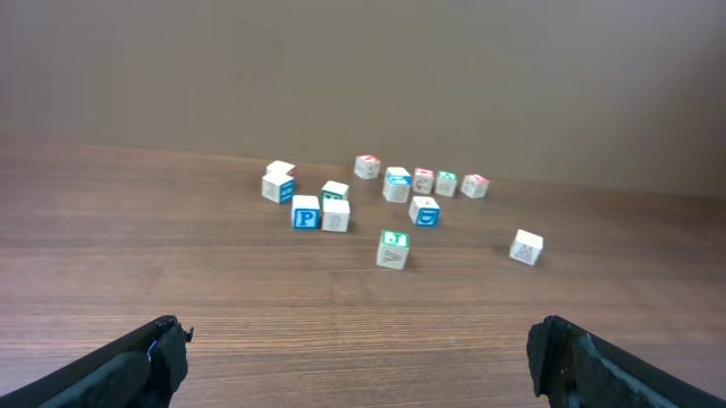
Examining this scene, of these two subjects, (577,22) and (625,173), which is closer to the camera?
(577,22)

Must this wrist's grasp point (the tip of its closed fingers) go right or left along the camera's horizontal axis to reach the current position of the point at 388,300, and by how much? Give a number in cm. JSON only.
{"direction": "right", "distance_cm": 2.4}

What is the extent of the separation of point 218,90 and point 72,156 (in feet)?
0.71

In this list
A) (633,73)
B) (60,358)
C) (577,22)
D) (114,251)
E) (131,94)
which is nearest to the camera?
(60,358)

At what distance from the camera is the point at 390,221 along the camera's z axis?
1.637 ft

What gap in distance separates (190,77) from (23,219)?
0.885 ft

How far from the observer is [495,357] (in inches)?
12.75

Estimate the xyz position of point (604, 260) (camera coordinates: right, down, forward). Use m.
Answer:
(0.334, 0.077, 0.510)

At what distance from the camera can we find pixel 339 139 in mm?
617

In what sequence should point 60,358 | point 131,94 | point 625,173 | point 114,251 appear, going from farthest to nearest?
point 625,173 → point 131,94 → point 114,251 → point 60,358

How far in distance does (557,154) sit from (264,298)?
62.6 cm

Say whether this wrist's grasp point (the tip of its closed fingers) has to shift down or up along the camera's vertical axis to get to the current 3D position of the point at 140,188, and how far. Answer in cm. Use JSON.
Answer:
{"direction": "up", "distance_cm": 5.4}

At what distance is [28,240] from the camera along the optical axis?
1.146 feet

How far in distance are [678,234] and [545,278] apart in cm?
38.3

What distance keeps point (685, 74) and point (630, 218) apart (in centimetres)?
28.8

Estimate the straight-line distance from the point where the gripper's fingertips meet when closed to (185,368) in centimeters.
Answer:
4.8

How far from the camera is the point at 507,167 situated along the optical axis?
706 mm

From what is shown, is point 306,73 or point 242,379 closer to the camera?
point 242,379

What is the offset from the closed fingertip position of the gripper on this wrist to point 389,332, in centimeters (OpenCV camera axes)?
(2.3, 8.0, 23.2)

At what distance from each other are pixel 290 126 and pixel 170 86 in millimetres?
179

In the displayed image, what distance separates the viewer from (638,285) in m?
0.47

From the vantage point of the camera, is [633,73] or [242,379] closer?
[242,379]

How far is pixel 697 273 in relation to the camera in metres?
0.52

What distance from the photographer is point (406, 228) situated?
49.1 centimetres

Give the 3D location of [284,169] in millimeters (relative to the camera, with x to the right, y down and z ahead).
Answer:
(-112, -49, 513)

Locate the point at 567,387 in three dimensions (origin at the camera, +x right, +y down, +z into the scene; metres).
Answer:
(0.046, 0.042, 0.083)

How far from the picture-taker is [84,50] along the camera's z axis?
0.49m
